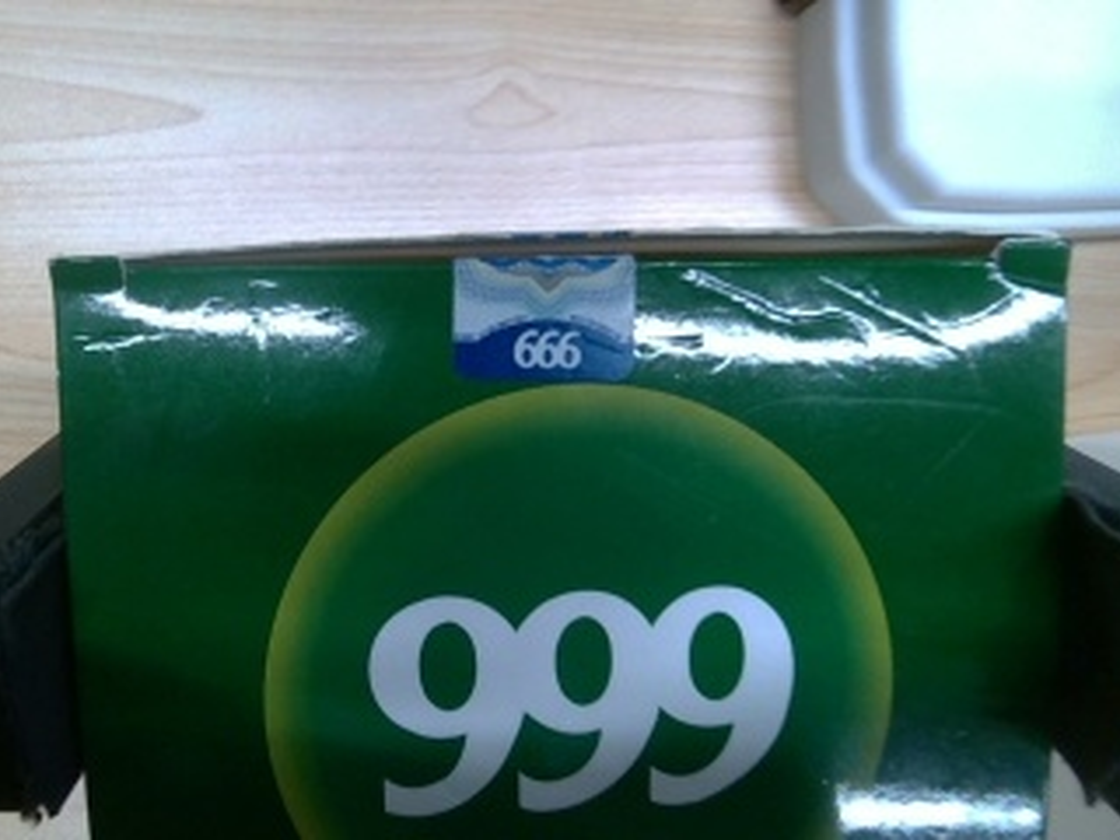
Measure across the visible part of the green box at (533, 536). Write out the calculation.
True span ≈ 8.8 cm
Edges: (73, 539), (1053, 534)
Span in pixels = √((1053 − 73)² + (539 − 534)²) = 980 px
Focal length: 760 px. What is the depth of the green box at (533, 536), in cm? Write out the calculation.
Distance = focal length × true span / span in pixels = 760 × 8.8 / 980 = 6.8 cm
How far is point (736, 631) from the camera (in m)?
0.07
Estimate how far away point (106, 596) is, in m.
0.07
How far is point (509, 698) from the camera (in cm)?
6.7
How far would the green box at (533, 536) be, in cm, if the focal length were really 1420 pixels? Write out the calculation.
Distance = focal length × true span / span in pixels = 1420 × 8.8 / 980 = 12.8 cm
